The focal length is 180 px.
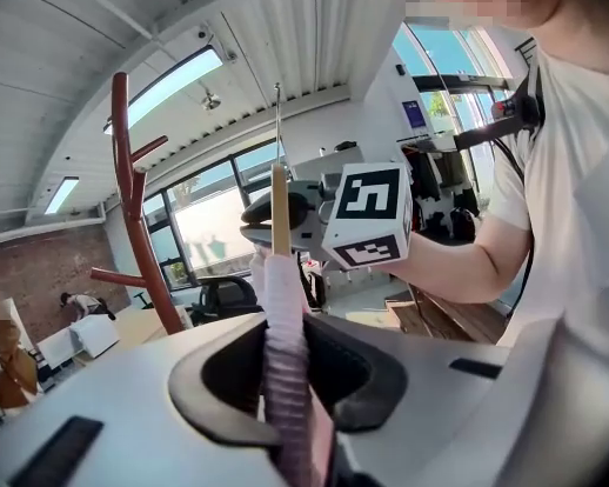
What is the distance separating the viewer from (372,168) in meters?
0.165

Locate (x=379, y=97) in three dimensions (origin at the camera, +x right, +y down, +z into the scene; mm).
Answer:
(1206, -2194, 2152)

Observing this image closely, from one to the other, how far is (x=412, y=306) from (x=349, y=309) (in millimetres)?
737

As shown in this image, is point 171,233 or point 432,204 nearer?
point 432,204

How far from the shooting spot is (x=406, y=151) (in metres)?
2.131

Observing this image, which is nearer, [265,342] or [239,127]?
[265,342]

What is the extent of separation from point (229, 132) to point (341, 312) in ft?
9.878

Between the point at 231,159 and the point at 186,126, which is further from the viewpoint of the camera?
the point at 231,159

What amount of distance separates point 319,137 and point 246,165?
1.308 meters

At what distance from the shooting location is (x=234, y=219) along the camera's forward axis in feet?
9.744

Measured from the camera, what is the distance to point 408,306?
5.658 feet

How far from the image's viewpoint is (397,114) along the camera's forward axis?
2.206m

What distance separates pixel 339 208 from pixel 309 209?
0.055m

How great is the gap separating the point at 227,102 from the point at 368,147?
203.2cm

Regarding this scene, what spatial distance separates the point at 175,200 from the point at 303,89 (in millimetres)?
2985

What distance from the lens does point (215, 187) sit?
111.06 inches

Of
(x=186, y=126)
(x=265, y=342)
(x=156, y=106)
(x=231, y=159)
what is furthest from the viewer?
(x=231, y=159)

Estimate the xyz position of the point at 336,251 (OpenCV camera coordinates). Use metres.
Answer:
(0.030, 0.007, 0.163)

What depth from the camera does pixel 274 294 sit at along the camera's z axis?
0.097 meters

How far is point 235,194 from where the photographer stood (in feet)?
9.409

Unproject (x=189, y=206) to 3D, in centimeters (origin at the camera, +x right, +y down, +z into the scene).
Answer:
(-216.0, -69.1, 290.0)

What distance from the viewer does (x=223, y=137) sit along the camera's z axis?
7.472 ft

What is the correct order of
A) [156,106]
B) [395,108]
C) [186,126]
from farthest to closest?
[395,108] → [186,126] → [156,106]
